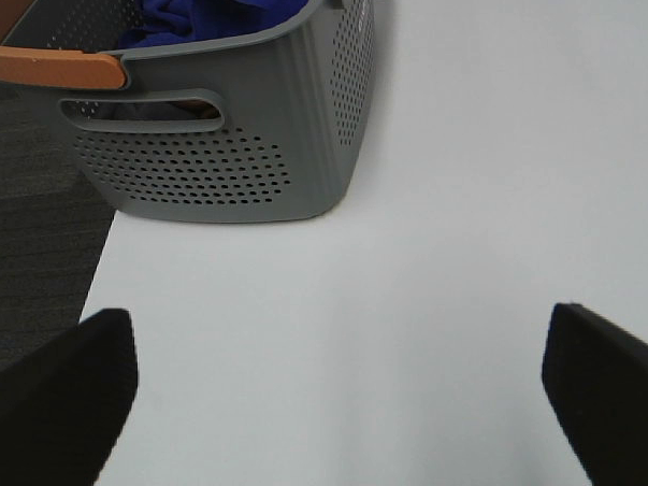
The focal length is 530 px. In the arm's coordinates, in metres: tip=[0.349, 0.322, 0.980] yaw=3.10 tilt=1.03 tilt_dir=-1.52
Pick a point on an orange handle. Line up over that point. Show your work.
Orange handle: at (62, 67)
Going straight down, the gripper lands: below the picture
Gap right in the picture ≈ -0.183 m
Gap up in the picture ≈ 0.224 m
Picture right, in the arm's axes = (cos(yaw), sin(yaw)) = (cos(3.10), sin(3.10)) = (-0.999, 0.042)
Picture up, in the arm's axes = (-sin(yaw), cos(yaw)) = (-0.042, -0.999)
Move = gap right · picture right + gap up · picture up = -0.183 · (-0.999, 0.042) + 0.224 · (-0.042, -0.999) = (0.173, -0.231) m
New position = tip + move = (0.349, 0.322) + (0.173, -0.231) = (0.522, 0.091) m
Length of the move = √(0.173² + (-0.231)²) = 0.289 m
Lined up already (within 0.02 m)? 0.289 ≥ 0.02, so no
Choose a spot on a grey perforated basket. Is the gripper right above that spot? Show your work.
Grey perforated basket: at (257, 131)
Going straight down, the gripper lands: below the picture
Gap right in the picture ≈ -0.077 m
Gap up in the picture ≈ 0.225 m
Picture right, in the arm's axes = (cos(yaw), sin(yaw)) = (cos(3.10), sin(3.10)) = (-0.999, 0.042)
Picture up, in the arm's axes = (-sin(yaw), cos(yaw)) = (-0.042, -0.999)
Move = gap right · picture right + gap up · picture up = -0.077 · (-0.999, 0.042) + 0.225 · (-0.042, -0.999) = (0.067, -0.228) m
New position = tip + move = (0.349, 0.322) + (0.067, -0.228) = (0.416, 0.094) m
Length of the move = √(0.067² + (-0.228)²) = 0.238 m
Lined up (within 0.02 m)? 0.238 ≥ 0.02, so no
